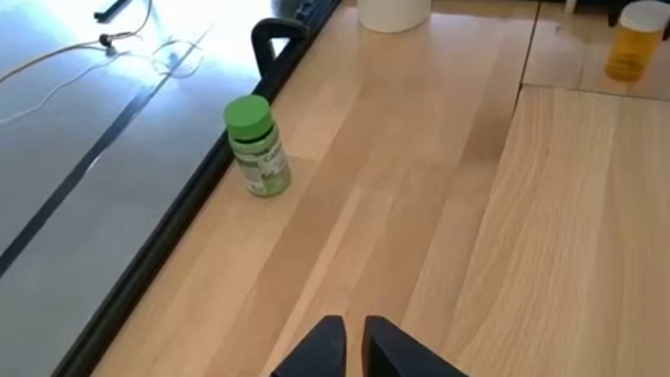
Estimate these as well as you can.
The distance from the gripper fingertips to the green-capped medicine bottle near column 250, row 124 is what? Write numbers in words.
thirty-seven centimetres
